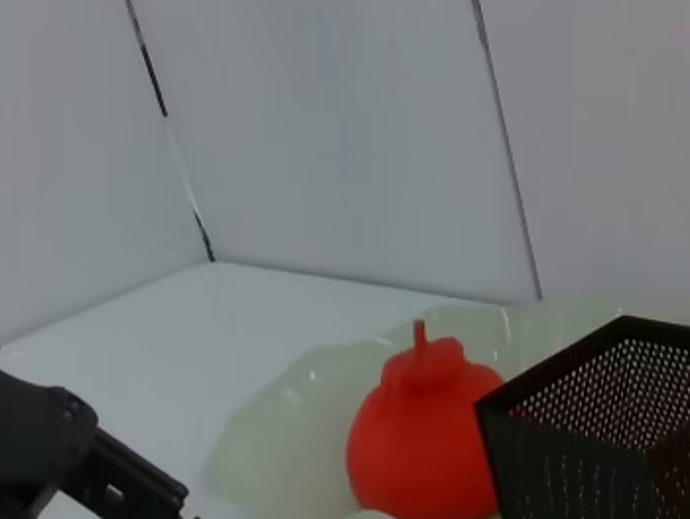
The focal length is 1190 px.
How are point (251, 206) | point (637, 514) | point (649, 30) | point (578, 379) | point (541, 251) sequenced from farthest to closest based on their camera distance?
point (251, 206) > point (541, 251) > point (649, 30) > point (578, 379) > point (637, 514)

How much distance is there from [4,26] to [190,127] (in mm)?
154

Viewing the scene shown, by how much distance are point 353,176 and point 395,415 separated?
0.35 m

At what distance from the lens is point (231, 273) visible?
0.99 metres

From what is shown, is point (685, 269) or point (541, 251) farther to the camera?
point (541, 251)

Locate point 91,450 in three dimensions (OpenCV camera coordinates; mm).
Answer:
(-85, 64, 410)

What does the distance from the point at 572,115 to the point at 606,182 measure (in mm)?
41

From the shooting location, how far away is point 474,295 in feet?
2.57

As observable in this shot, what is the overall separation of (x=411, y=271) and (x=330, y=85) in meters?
0.14

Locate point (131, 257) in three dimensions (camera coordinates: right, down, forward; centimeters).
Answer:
(-17.6, -0.1, 101.5)

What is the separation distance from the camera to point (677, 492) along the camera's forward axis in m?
0.31

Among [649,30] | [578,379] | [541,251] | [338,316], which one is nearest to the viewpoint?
[578,379]

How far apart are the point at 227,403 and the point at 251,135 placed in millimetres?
275

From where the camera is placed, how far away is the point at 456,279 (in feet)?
2.60

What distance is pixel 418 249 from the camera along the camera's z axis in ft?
2.67

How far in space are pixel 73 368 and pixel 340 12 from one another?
1.013 feet

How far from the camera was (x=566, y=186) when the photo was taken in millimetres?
677

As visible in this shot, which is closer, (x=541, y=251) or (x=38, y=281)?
(x=541, y=251)

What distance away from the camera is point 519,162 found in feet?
2.30

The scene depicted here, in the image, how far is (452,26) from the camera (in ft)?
2.31

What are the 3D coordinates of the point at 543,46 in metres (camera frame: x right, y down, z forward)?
(0.108, -0.116, 0.652)

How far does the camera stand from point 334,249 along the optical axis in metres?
0.90

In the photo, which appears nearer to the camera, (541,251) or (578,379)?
(578,379)
